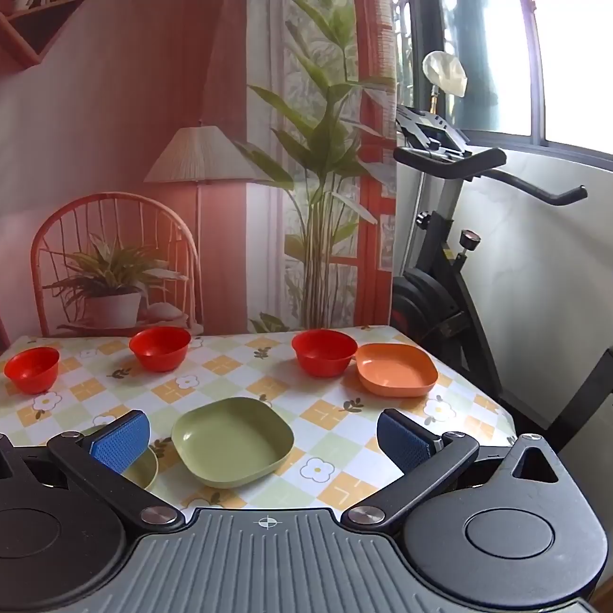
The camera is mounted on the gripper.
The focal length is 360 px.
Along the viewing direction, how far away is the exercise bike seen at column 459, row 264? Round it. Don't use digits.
Eighty-one centimetres
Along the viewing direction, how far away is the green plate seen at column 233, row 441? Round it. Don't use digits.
Forty-seven centimetres
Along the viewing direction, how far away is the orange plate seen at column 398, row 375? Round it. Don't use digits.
Sixty-two centimetres
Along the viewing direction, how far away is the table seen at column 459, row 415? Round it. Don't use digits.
Fifty-one centimetres
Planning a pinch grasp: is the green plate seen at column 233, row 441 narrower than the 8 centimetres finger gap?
No
